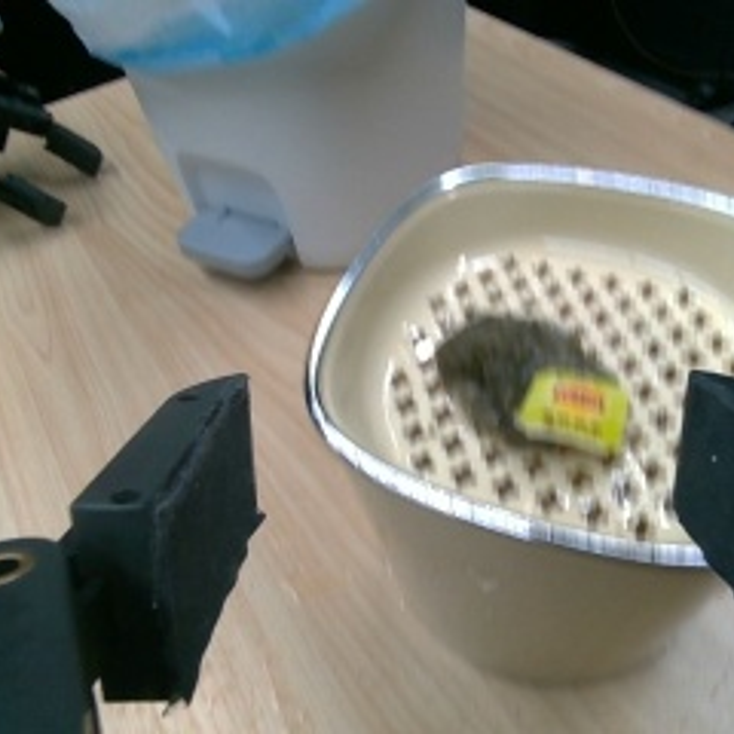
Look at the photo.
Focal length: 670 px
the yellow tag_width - 2.9 centimeters.
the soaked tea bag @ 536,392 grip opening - 5.9 centimeters.
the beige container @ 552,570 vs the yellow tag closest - The beige container.
